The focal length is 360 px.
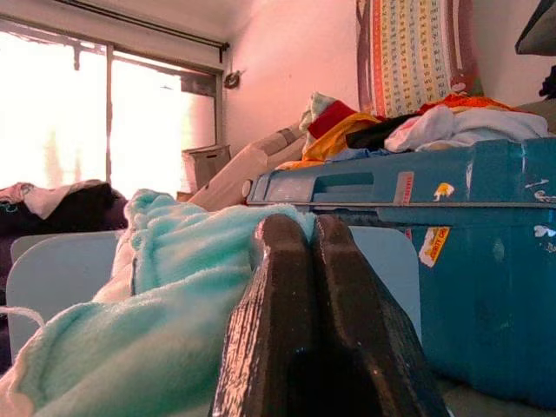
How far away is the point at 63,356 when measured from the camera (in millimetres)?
77

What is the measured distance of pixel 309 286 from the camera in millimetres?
68

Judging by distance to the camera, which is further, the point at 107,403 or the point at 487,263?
the point at 487,263

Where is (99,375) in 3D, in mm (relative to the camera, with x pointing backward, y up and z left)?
(-73, -35, 38)

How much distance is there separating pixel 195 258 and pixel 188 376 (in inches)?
1.50

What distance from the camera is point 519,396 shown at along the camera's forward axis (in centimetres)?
37.1

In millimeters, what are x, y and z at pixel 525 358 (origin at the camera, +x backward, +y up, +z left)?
(-365, -156, -253)

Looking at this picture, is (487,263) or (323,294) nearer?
(323,294)

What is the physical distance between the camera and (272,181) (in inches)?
33.30

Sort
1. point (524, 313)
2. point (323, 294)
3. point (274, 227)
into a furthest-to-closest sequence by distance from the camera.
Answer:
point (524, 313) → point (274, 227) → point (323, 294)

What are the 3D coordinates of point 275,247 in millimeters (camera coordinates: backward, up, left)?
(-81, -9, 1)

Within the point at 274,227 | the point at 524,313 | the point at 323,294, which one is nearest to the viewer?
the point at 323,294

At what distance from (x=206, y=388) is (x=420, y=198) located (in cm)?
45.9

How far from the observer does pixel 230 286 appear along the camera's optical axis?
9.7cm

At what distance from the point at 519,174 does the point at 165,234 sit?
0.411 meters

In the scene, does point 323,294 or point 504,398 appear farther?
point 504,398

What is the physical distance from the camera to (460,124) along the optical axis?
0.577 meters

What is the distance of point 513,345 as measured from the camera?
37.3 centimetres

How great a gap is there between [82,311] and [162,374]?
0.028 metres

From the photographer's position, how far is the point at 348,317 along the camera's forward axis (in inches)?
2.36

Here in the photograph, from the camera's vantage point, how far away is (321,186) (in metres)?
0.704

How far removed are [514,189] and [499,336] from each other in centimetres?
16.3

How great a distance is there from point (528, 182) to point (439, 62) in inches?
53.30
